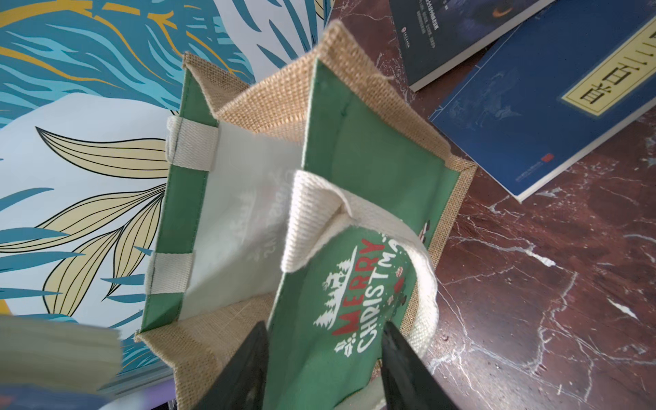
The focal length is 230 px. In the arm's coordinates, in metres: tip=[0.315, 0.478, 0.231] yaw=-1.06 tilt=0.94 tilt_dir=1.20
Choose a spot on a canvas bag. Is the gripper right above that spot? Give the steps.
Canvas bag: at (272, 108)
Going straight down, the gripper lands at: (453, 285)
Offset right in the image: about -0.031 m
Offset up in the image: about 0.104 m
Image right, in the arm's axes = (cos(yaw), sin(yaw)) = (cos(-1.06), sin(-1.06)) = (0.489, -0.872)
Image up, in the arm's axes = (-sin(yaw), cos(yaw)) = (0.872, 0.489)
Move = offset right * image right + offset up * image up = -0.031 * (0.489, -0.872) + 0.104 * (0.872, 0.489) = (0.076, 0.078) m
Goal = tip + move = (0.315, 0.478) + (0.076, 0.078) = (0.391, 0.556) m
Length of the move = sqrt(0.076^2 + 0.078^2) = 0.109 m
Lined up (within 0.02 m)? 0.109 >= 0.02, so no
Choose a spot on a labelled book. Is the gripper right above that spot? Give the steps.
Labelled book: at (445, 30)
Going straight down, the gripper lands at: (453, 285)
Offset right in the image: about 0.026 m, after correcting for the viewing angle (in raw pixels, the point is left of the landing spot)
Offset up in the image: about 0.269 m
Image right, in the arm's axes = (cos(yaw), sin(yaw)) = (cos(-1.06), sin(-1.06)) = (0.489, -0.872)
Image up, in the arm's axes = (-sin(yaw), cos(yaw)) = (0.872, 0.489)
Move = offset right * image right + offset up * image up = 0.026 * (0.489, -0.872) + 0.269 * (0.872, 0.489) = (0.247, 0.109) m
Goal = tip + move = (0.315, 0.478) + (0.247, 0.109) = (0.562, 0.587) m
Length of the move = sqrt(0.247^2 + 0.109^2) = 0.270 m
Lined up (within 0.02 m)? 0.270 >= 0.02, so no
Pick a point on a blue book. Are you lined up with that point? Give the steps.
Blue book: at (561, 84)
Going straight down, the gripper lands at: (453, 285)
Offset right in the image: about 0.107 m
Offset up in the image: about 0.168 m
Image right, in the arm's axes = (cos(yaw), sin(yaw)) = (cos(-1.06), sin(-1.06)) = (0.489, -0.872)
Image up, in the arm's axes = (-sin(yaw), cos(yaw)) = (0.872, 0.489)
Move = offset right * image right + offset up * image up = 0.107 * (0.489, -0.872) + 0.168 * (0.872, 0.489) = (0.199, -0.011) m
Goal = tip + move = (0.315, 0.478) + (0.199, -0.011) = (0.514, 0.467) m
Length of the move = sqrt(0.199^2 + (-0.011)^2) = 0.199 m
Lined up (within 0.02 m)? 0.199 >= 0.02, so no
